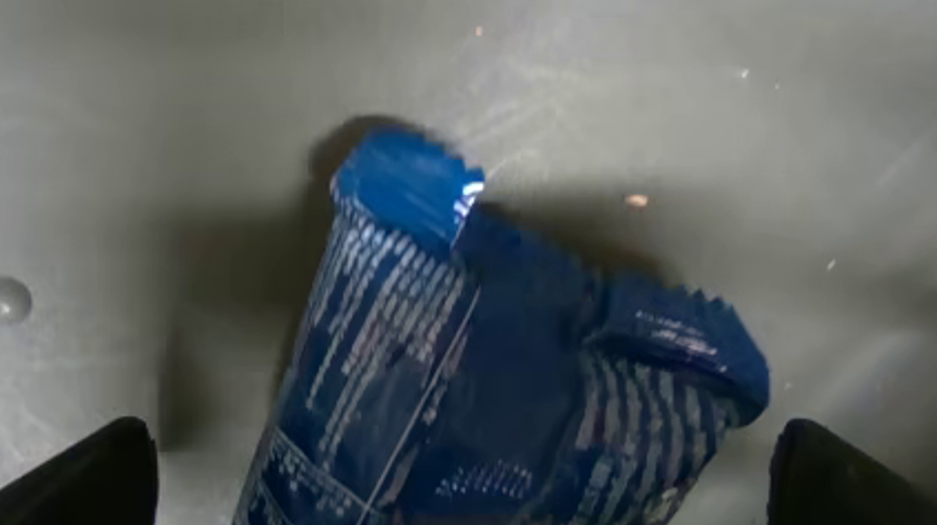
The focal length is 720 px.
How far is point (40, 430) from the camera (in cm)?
10.5
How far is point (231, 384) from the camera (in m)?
0.107
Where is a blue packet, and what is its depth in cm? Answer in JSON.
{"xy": [521, 388], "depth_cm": 8.4}
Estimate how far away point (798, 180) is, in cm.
10.6
